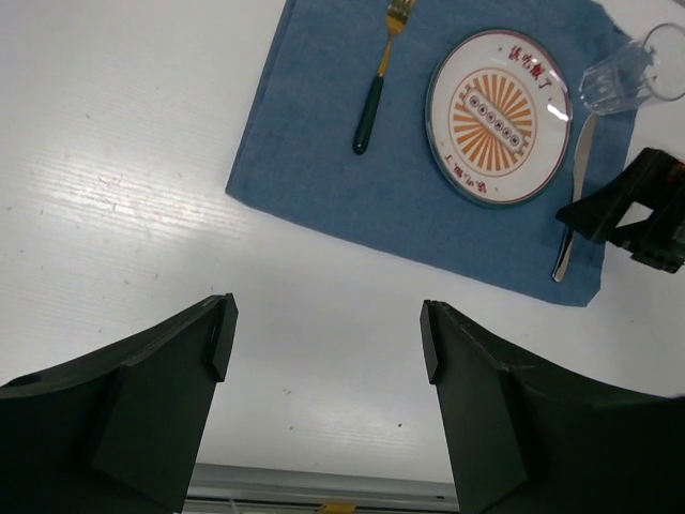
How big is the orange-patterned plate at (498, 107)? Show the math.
Real span ≈ 19.6 cm
Edges: (498, 30), (498, 205)
Span in the image = 205 - 30 = 175 px
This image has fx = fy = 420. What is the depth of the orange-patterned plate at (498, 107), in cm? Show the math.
Depth = focal length × real span / span in the image = 420 × 19.6 / 175 = 47.0 cm
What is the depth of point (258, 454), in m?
0.430
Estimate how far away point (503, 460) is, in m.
0.080
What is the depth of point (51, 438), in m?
0.062
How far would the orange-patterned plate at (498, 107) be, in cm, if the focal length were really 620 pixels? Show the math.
Depth = focal length × real span / span in the image = 620 × 19.6 / 175 = 69.4 cm
